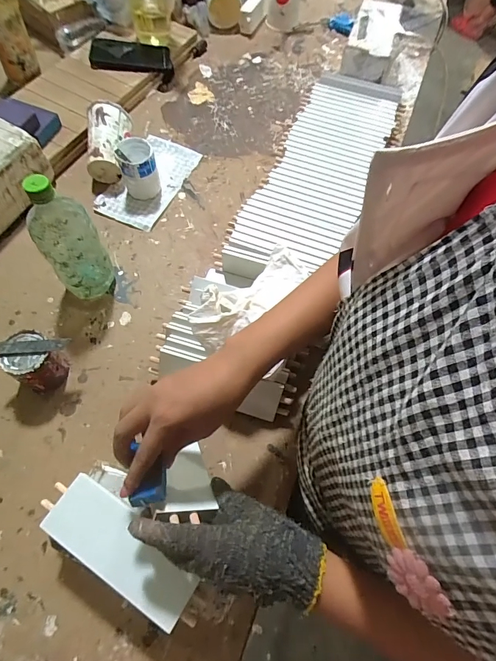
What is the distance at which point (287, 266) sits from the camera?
1.715ft

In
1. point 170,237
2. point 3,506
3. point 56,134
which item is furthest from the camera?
point 56,134

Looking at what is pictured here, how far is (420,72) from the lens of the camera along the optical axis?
94.8 cm

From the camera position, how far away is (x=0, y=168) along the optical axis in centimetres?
60.3

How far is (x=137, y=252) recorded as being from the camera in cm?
65.6

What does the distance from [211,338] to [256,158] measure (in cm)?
51.1

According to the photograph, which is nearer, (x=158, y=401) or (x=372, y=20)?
(x=158, y=401)

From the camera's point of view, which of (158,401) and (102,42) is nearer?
(158,401)

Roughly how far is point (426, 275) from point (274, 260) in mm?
321

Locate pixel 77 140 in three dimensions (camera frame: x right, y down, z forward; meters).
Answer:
(-0.341, -0.380, 0.725)

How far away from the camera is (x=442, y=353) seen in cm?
20.1

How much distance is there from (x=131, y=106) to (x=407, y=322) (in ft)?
2.940

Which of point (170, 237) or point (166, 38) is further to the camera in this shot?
point (166, 38)

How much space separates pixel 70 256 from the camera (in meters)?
0.504

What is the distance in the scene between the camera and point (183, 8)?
106.0cm

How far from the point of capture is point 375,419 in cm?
24.7

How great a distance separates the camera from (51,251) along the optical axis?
491 millimetres

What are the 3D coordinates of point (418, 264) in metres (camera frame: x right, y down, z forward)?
(0.110, -0.043, 0.236)

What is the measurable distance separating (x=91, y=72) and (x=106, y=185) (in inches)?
13.38

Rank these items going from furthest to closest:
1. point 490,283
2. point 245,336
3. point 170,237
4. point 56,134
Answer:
1. point 56,134
2. point 170,237
3. point 245,336
4. point 490,283

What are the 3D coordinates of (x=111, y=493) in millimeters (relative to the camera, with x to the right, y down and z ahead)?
(-157, 188, 420)

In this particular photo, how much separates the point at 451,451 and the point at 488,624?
0.086m

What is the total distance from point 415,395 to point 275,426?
1.075 ft
